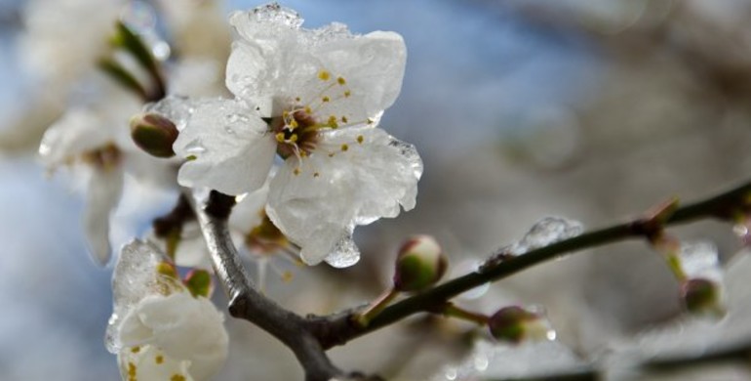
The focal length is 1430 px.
Give me the longest visible dimension of the white petal at (342, 190). (in millimeters) Number only. 14
So how far is the flower bud at (520, 324) from the white petal at (342, 190)? (in millimeters) Number only. 21
How far does the white petal at (342, 190) lie from the point of view of this shot? (in millimeters) Number only. 130
Looking at this photo, what's the depth of the flower bud at (520, 324)? (in millimeters) Number only. 132
